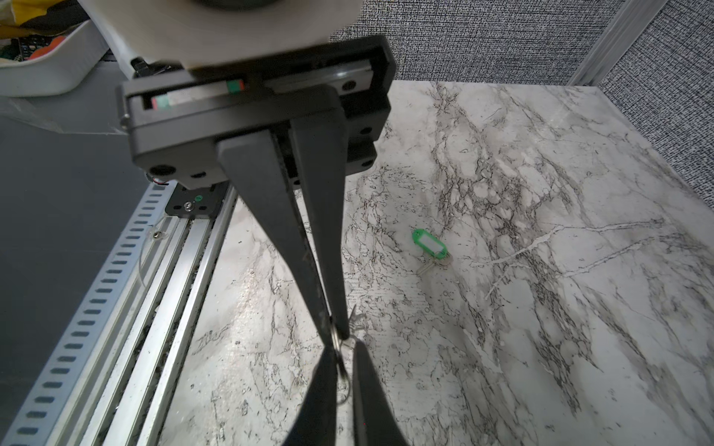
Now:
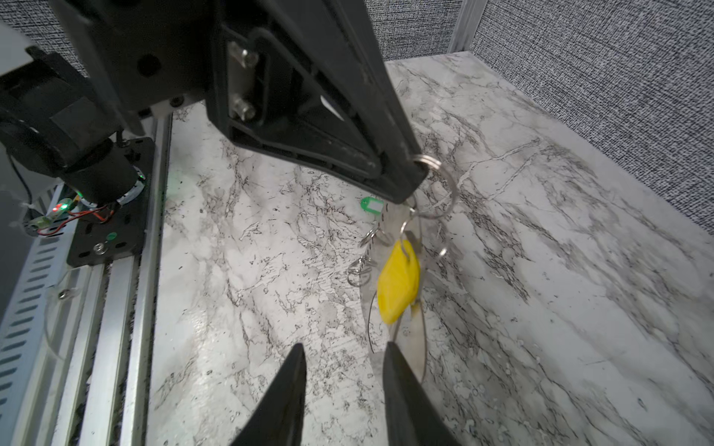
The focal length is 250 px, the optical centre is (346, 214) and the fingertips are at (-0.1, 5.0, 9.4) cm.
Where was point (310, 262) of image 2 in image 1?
[347, 277]
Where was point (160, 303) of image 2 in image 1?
[218, 267]
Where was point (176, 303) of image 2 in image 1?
[229, 271]
